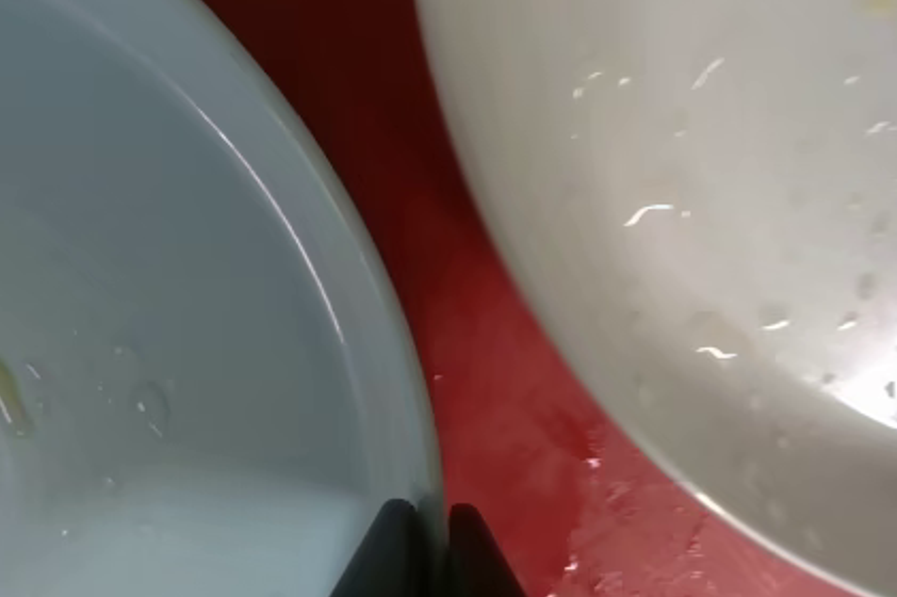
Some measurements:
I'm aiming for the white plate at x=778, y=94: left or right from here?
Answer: right
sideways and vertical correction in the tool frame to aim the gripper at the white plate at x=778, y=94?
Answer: 0.044 m to the right, 0.057 m up
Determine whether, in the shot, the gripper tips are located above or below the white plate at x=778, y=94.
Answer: below
